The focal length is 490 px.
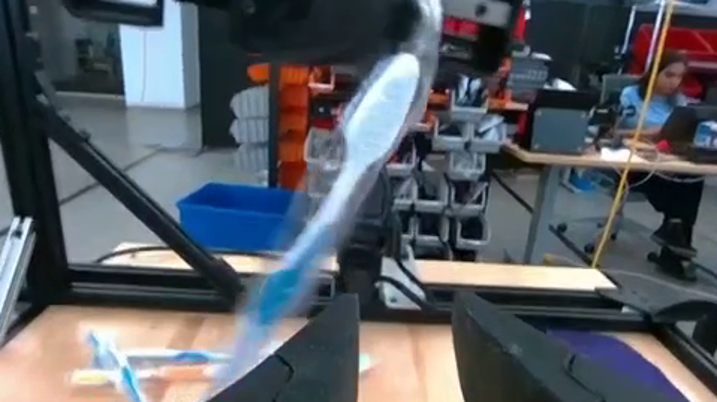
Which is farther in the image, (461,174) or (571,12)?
(571,12)

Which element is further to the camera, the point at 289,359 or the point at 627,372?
the point at 627,372

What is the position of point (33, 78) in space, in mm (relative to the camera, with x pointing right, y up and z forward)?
(-323, 122, 481)

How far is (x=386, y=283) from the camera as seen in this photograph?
0.576m

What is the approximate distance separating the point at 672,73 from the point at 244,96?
91.37 inches

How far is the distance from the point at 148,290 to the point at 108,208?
9.522ft

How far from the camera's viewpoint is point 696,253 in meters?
2.682

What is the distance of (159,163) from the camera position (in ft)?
12.833

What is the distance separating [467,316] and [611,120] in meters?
2.765

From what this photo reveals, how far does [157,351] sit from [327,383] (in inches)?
18.51

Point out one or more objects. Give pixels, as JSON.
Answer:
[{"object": "wrapped toothbrush", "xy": [342, 183]}]

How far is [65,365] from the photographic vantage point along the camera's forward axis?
0.451m

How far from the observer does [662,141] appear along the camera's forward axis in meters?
2.380

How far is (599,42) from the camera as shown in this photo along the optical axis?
14.643 feet

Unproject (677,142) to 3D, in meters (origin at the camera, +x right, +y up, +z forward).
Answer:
(1.569, 0.285, 2.377)

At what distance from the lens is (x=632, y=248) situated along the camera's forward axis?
3.103m

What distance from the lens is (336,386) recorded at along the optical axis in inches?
2.62

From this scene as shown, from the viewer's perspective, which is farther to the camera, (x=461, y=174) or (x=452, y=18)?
(x=461, y=174)
